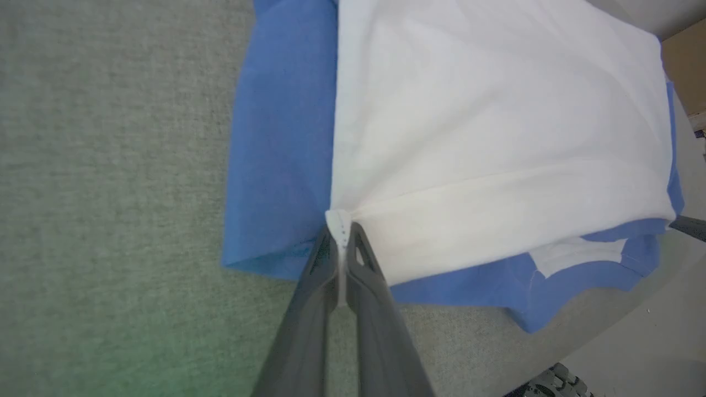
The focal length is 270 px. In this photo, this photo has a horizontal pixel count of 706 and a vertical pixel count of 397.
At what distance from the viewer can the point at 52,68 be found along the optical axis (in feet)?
0.240

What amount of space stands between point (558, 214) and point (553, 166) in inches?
1.13

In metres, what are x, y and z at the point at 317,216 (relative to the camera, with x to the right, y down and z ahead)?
(-0.013, 0.003, 0.100)

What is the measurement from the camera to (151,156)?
81 millimetres

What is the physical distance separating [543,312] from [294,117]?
6.49 inches

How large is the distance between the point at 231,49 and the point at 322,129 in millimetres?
42

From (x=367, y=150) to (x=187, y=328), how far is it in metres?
0.088

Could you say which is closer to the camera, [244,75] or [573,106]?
[244,75]

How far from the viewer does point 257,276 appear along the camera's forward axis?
9.0cm

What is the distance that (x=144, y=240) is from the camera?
78 millimetres

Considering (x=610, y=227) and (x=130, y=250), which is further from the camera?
(x=610, y=227)

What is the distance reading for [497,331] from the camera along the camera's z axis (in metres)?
0.144

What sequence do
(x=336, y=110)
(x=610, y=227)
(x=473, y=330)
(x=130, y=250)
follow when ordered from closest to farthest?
(x=130, y=250) < (x=336, y=110) < (x=473, y=330) < (x=610, y=227)

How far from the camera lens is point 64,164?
0.072 meters

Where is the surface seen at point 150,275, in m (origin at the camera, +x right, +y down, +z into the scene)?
(-0.059, 0.019, 0.078)

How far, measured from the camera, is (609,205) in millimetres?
164

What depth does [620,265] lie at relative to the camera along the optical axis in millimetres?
186

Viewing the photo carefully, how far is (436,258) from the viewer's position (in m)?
0.117

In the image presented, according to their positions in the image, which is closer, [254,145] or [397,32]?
[254,145]

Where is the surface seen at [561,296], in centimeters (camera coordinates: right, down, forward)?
(12.5, 5.2, 15.8)

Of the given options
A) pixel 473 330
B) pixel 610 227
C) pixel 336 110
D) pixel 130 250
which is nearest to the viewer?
pixel 130 250

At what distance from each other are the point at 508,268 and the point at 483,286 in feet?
0.065

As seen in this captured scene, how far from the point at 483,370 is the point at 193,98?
0.580ft
